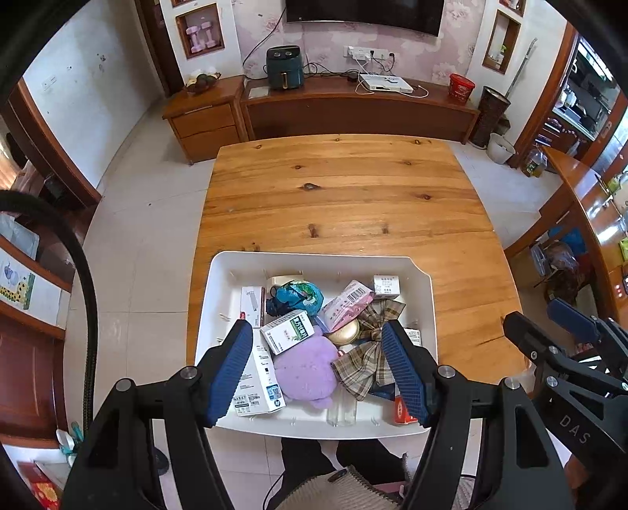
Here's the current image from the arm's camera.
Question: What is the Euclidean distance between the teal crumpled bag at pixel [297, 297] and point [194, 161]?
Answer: roughly 153.2 cm

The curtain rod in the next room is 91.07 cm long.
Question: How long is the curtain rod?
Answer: 91.07 cm

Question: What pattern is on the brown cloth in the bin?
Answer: A plaid check

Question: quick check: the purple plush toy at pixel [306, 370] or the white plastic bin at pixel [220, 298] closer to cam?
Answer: the purple plush toy

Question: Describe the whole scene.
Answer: A wide-angle view looks down on a wooden table in a tiled room, with a white bin full of small boxes and other items near its edge. Black grippers with blue pads reach in from the bottom, where a person's dark-clothed legs are also visible. A TV hangs on the far wall above a wooden console.

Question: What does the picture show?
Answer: A white bin of assorted boxes and soft items sits on a wooden table in a living room, with black and blue robot grippers in front of it.

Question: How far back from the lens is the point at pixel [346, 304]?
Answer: roughly 32.1 cm

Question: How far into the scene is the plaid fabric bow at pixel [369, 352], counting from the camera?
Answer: roughly 29.6 cm

